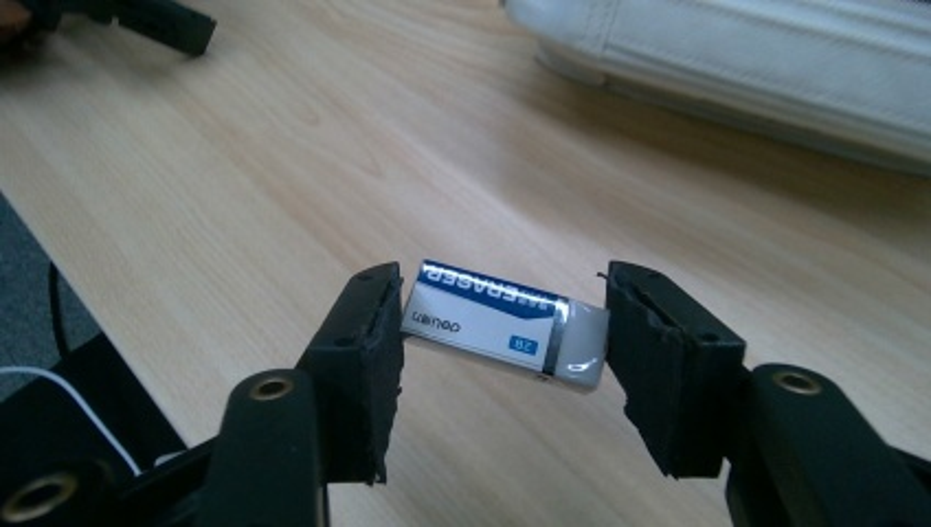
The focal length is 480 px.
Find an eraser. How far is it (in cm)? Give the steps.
Location: (521, 326)
Edge pixels: (411, 294), (604, 353)
Span in the image = √((604 - 411)² + (353 - 294)²) = 202 px
Real span ≈ 4.0 cm
Distance from the camera = focal length · real span / span in the image = 480 · 4.0 / 202 = 9.5 cm
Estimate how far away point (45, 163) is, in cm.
22.8
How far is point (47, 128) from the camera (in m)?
0.24
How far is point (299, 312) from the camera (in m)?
0.18
